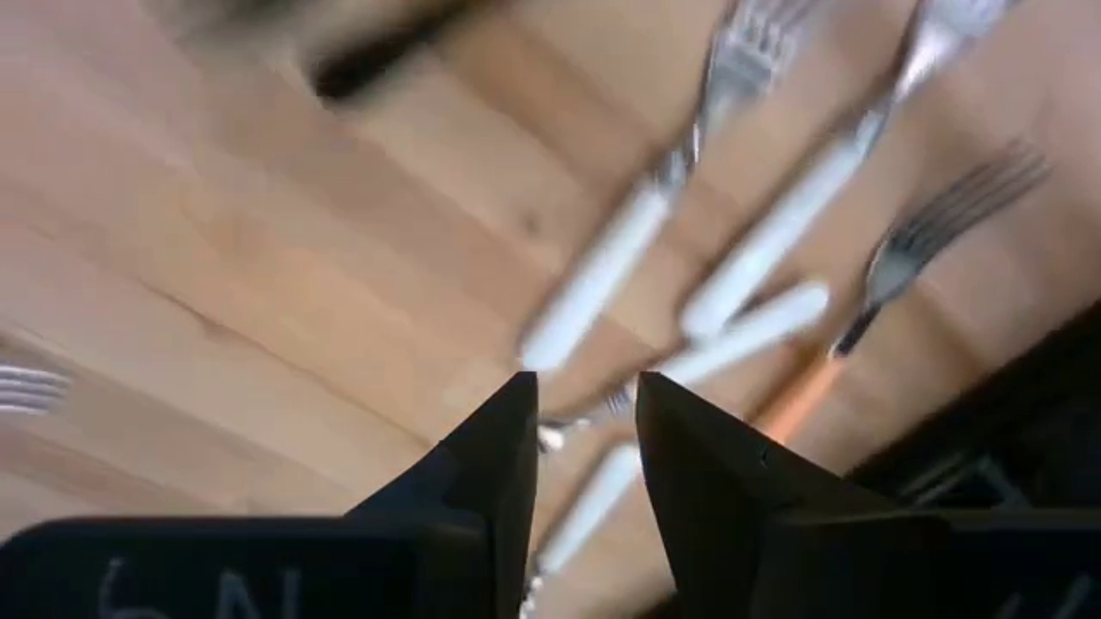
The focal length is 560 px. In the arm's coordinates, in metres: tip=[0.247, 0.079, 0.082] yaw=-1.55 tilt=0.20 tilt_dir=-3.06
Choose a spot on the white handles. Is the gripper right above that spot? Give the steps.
White handles: pixel (606, 272)
Where the gripper would land: (575, 211)
Error right in the picture ≈ 0.011 m
Error up in the picture ≈ -0.021 m
Picture right, in the arm's axes = (cos(yaw), sin(yaw)) = (cos(-1.55), sin(-1.55)) = (0.021, -1.000)
Picture up, in the arm's axes = (-sin(yaw), cos(yaw)) = (1.000, 0.021)
Move = error right × picture right + error up × picture up = 0.011 × (0.021, -1.000) + (-0.021) × (1.000, 0.021) = (-0.021, -0.011) m
Goal = tip + move = (0.247, 0.079) + (-0.021, -0.011) = (0.226, 0.068) m
Length of the move = √((-0.021)² + (-0.011)²) = 0.024 m
Lined up (within 0.02 m)? 0.024 ≥ 0.02, so no
